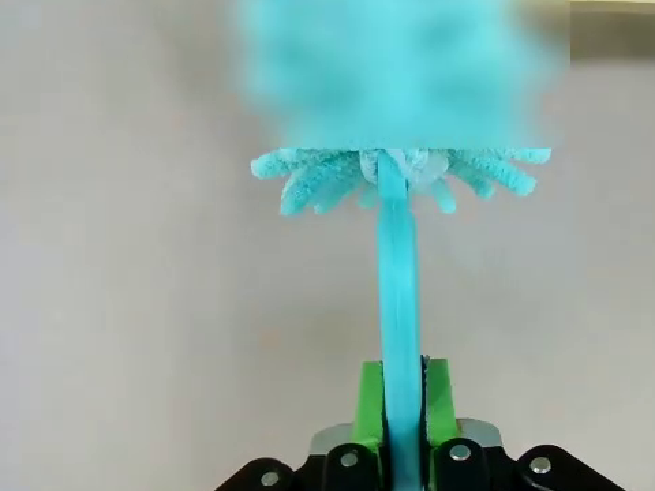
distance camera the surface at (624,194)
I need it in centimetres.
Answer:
About 33.3 cm.
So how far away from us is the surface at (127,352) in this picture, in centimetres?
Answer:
About 36.7 cm.
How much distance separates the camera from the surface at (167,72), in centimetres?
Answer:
About 34.7 cm.
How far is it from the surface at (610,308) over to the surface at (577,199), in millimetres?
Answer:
About 91 mm.
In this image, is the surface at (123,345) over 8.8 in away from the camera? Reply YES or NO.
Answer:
YES.
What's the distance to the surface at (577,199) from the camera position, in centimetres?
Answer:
About 33.6 cm.
